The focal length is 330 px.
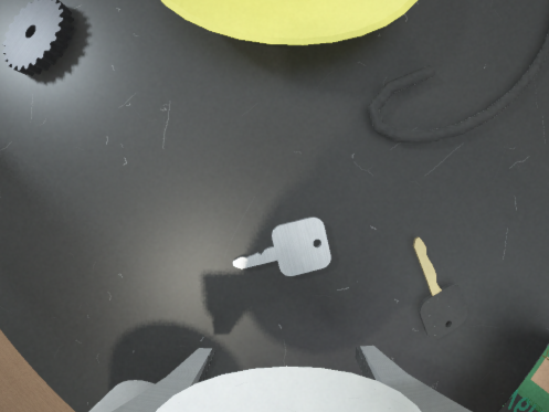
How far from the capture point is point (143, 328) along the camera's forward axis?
0.493ft

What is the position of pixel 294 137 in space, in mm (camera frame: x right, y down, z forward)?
(9, -31, 145)

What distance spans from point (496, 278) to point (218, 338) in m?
0.155

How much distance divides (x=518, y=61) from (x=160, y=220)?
0.718 ft

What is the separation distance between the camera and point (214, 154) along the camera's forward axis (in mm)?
145

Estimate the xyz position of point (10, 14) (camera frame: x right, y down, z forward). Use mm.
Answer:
(-169, -122, 136)

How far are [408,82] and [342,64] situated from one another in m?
0.032

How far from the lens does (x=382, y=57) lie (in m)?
0.143

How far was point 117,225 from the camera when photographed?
147 millimetres

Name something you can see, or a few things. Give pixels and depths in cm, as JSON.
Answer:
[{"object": "key", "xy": [294, 247], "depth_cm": 14.5}, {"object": "gear", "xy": [44, 40], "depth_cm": 12.6}]

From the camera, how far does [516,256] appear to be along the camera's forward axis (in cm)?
15.2

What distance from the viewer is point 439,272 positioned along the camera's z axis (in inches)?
5.95

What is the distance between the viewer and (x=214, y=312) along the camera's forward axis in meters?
0.150

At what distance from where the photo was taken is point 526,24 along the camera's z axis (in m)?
0.142

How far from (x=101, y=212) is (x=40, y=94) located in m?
0.078
